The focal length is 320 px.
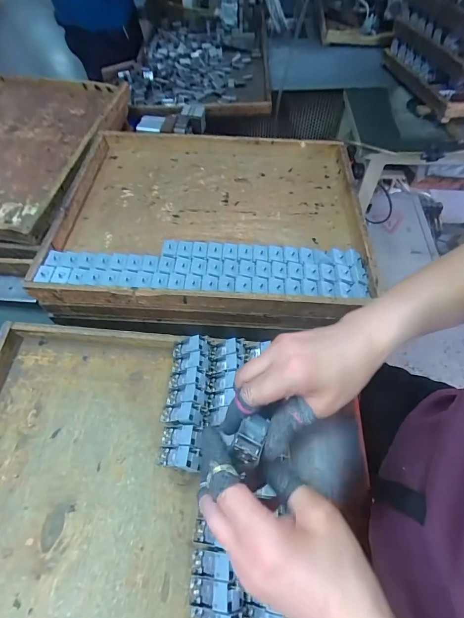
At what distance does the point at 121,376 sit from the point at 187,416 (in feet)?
0.414

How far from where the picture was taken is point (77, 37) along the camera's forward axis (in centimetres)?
115.7

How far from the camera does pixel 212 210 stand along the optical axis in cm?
57.7

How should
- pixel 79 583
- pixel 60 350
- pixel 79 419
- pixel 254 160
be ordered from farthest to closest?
pixel 254 160
pixel 60 350
pixel 79 419
pixel 79 583

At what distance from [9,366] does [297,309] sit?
39.9cm

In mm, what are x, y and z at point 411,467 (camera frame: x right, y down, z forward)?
(190, 169, 344)

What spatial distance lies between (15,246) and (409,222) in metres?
1.234

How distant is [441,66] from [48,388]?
40.06 inches

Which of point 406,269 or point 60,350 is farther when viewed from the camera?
point 406,269

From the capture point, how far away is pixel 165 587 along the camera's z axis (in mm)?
344

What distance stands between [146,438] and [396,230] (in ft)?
3.712

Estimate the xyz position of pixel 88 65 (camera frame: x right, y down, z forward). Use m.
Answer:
(-0.567, -0.961, 1.278)

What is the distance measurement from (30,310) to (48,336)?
14.2 centimetres

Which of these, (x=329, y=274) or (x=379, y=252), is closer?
(x=329, y=274)

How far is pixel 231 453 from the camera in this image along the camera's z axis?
25.1cm

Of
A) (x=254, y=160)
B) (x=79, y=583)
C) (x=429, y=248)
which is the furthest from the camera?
(x=429, y=248)

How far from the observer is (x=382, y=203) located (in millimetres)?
1252

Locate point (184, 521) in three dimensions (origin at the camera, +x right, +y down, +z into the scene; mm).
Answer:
(-55, 250, 380)

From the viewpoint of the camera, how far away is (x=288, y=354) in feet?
0.863

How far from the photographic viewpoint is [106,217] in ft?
1.830

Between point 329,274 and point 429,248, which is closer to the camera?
point 329,274

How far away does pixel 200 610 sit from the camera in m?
0.319

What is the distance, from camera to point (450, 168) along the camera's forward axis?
872 mm
